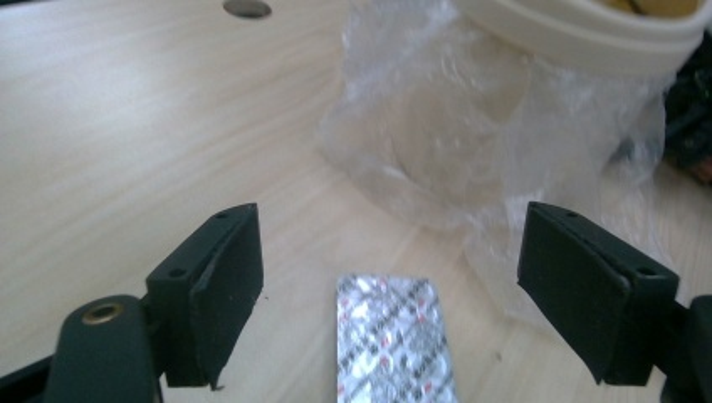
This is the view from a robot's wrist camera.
How much further from the lens than pixel 59,207 is pixel 197,135 in cm?
approx. 5.5 centimetres
the depth at pixel 188,210 in cm?
approx. 21.7 centimetres
Tell me the distance between pixel 197,135 and pixel 294,271. Measure in cm.
approx. 12.6 centimetres
